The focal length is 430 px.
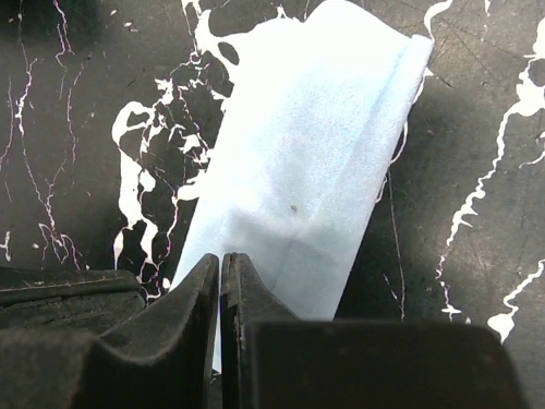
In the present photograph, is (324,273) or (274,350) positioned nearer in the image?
(274,350)

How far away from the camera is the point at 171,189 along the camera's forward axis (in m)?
0.17

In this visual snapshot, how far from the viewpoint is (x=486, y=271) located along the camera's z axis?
0.453 ft

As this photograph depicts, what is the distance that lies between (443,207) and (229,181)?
0.238ft

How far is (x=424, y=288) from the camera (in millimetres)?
145

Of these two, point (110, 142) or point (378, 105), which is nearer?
point (378, 105)

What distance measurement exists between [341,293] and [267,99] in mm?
71

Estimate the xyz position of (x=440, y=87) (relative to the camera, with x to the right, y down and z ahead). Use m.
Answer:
(0.050, -0.035, 0.132)

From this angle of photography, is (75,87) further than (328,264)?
Yes

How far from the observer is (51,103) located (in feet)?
0.58

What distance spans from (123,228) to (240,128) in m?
0.07

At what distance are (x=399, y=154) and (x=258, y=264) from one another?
0.06 m

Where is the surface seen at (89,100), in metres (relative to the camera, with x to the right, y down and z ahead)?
(-0.075, -0.042, 0.171)

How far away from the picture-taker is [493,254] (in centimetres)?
13.7

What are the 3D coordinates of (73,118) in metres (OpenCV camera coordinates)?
(-0.083, -0.036, 0.175)

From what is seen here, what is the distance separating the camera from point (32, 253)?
0.20 m

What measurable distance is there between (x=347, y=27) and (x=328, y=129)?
31 millimetres

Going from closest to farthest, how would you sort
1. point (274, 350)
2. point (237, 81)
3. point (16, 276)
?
point (274, 350) → point (16, 276) → point (237, 81)

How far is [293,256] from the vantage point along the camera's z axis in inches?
5.91

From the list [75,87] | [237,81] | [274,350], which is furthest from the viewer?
[75,87]

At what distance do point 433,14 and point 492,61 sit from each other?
0.02 m

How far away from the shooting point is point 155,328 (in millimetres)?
79

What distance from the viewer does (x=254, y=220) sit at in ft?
0.51
